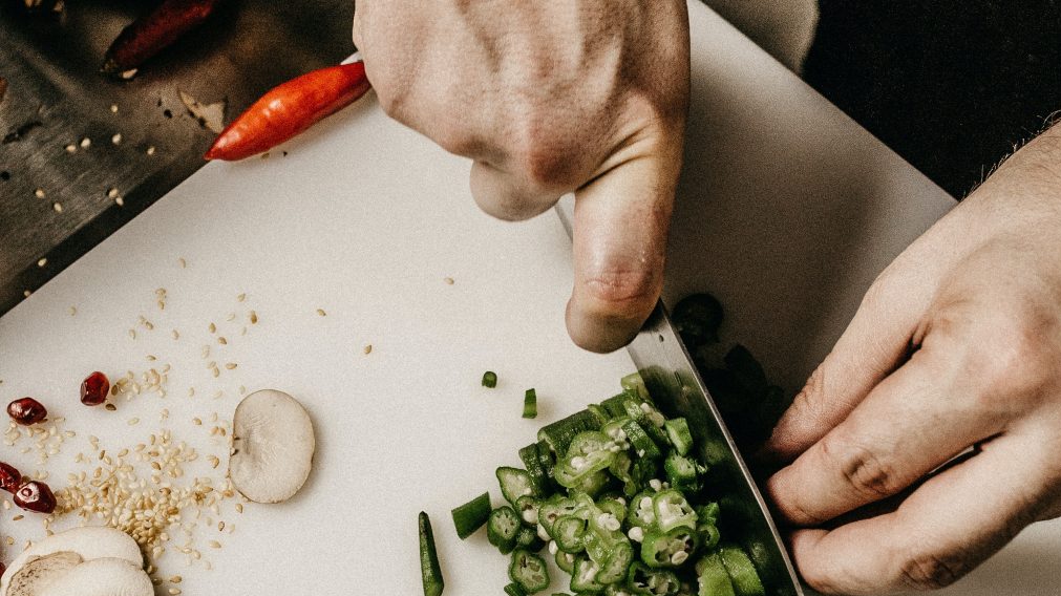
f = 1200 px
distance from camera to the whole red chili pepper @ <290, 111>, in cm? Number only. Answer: 41.7
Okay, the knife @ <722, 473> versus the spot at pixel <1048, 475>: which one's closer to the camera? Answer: spot at pixel <1048, 475>
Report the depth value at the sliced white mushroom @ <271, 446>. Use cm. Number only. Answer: 39.7
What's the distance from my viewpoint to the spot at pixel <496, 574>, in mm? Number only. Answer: 397
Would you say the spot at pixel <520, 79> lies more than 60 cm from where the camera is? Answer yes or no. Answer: no
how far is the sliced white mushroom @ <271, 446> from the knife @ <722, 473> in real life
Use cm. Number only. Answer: 14.9
